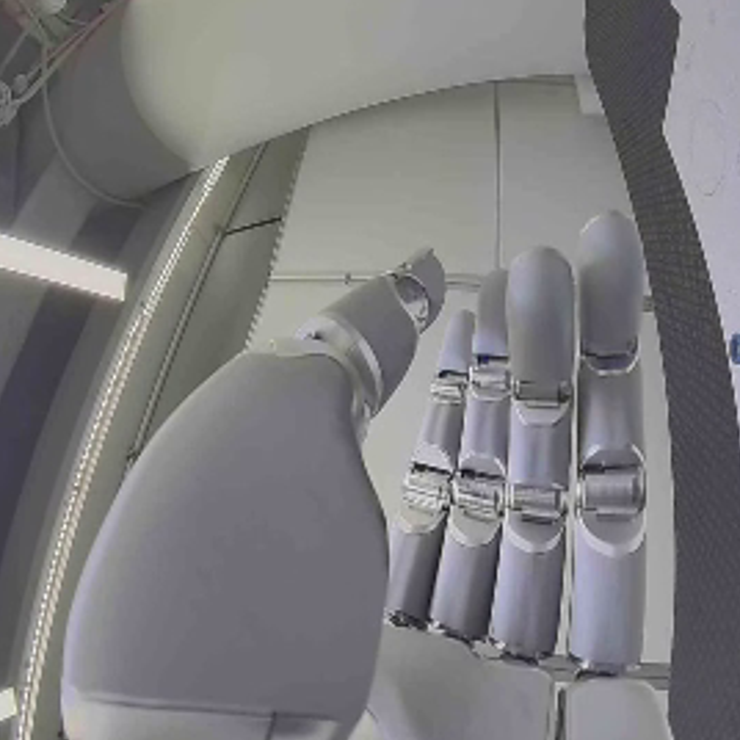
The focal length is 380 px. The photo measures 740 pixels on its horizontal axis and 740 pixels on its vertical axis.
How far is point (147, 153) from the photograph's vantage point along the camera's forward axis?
5.017ft

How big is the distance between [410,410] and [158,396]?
1.30 metres

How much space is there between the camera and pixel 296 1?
1107 mm

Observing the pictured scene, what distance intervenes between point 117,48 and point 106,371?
1.11 meters

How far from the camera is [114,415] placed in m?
1.45

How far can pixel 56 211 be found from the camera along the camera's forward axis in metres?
1.38

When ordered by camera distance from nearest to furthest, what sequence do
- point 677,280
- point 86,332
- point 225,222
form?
point 677,280 < point 86,332 < point 225,222

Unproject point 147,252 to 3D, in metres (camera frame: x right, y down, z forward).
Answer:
(-1.099, -0.487, 1.649)

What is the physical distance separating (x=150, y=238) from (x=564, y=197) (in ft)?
6.19

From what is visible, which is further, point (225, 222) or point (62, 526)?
point (225, 222)

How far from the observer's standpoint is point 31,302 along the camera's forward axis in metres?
1.25

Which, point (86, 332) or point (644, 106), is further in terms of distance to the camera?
point (86, 332)

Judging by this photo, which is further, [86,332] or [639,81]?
[86,332]

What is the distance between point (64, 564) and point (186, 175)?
1.66 m

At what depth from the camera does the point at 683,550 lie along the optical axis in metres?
0.27

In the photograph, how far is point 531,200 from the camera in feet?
4.16

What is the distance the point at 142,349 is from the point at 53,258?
2.103 feet

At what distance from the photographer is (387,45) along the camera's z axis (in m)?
1.25

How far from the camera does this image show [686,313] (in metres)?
0.29

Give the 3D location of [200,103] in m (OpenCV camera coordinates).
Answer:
(-0.719, -0.935, 1.386)

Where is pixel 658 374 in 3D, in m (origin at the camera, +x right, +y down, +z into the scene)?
(0.867, -0.007, 0.938)

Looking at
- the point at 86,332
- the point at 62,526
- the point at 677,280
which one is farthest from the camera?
the point at 86,332

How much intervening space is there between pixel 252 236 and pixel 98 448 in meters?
1.16
